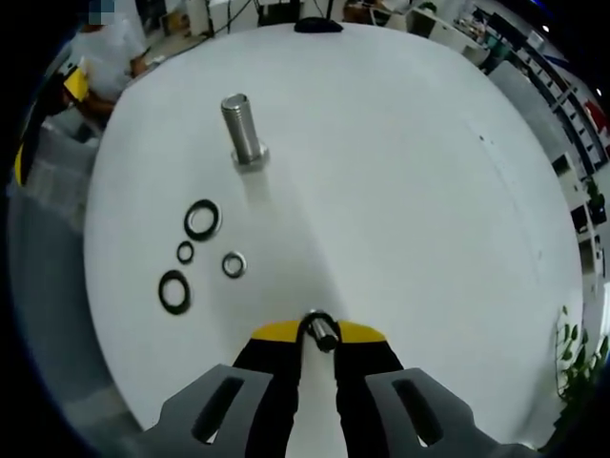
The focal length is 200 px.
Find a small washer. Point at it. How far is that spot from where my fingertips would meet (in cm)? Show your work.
Where the fingertips would meet: pixel (317, 326), depth ≈ 12.5 cm
Small washer: pixel (232, 272), depth ≈ 13.6 cm
Forward = object depth - fingertip depth = 13.6 - 12.5 = 1.1 cm
Right of the fingertips ≈ -6.1 cm
Down from the fingertips ≈ -3.4 cm
Total distance = √(forward² + right² + down²) = √(1.1² + (-6.1)² + (-3.4)²) = 7.1 cm
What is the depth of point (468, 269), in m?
0.148
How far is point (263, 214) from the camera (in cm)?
14.9
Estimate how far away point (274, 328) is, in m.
0.089
